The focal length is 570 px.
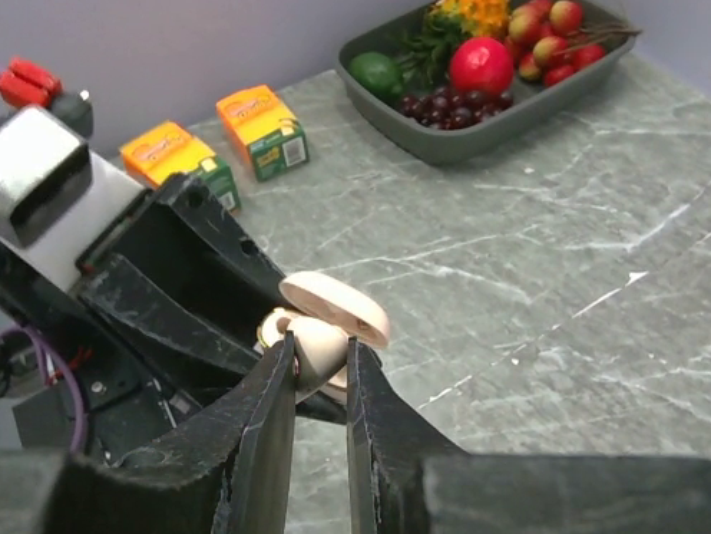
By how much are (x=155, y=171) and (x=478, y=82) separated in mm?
394

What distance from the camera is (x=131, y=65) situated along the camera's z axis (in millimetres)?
717

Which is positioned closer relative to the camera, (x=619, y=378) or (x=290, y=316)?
(x=290, y=316)

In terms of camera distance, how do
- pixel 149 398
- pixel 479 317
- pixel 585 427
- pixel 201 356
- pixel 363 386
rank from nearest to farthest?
pixel 363 386 → pixel 201 356 → pixel 585 427 → pixel 149 398 → pixel 479 317

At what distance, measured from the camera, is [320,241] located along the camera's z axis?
2.044 feet

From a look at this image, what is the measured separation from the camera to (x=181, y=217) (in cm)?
24.5

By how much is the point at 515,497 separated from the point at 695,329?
580 millimetres

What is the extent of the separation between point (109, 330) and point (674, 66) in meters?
0.79

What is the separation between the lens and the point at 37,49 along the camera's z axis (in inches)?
25.56

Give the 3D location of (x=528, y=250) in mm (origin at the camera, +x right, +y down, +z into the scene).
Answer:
(180, -17, 595)

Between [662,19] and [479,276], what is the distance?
1.486 feet

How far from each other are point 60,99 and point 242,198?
0.46 metres

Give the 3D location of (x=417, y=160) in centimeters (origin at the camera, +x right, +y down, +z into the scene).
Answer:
(7.5, -13.0, 69.4)

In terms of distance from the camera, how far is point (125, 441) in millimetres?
483

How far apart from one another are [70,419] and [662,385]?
0.53m

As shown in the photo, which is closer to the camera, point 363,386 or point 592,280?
point 363,386

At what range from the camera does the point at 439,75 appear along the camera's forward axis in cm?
74.6

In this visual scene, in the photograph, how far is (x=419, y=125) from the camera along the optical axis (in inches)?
25.07

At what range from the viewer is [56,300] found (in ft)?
1.06

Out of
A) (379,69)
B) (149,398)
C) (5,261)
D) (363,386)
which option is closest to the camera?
(363,386)

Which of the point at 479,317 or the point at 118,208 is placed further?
the point at 479,317

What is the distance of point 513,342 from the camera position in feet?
1.73

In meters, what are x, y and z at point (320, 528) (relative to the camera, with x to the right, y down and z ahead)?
(-0.028, 0.206, 0.435)
